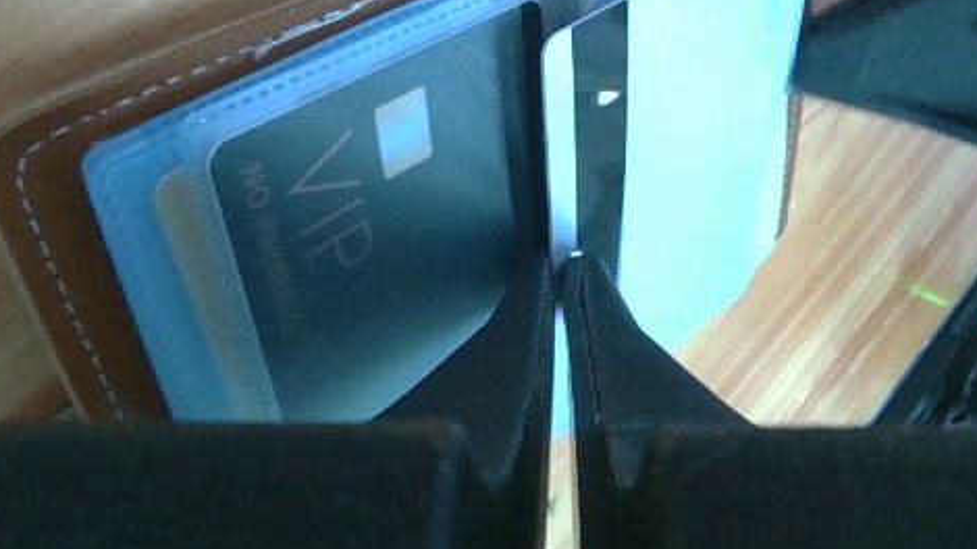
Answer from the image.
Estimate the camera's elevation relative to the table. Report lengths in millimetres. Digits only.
100

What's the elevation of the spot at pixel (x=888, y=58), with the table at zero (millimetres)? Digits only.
28

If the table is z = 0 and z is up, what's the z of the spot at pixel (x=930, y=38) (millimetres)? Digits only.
33

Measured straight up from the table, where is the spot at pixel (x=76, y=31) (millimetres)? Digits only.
0

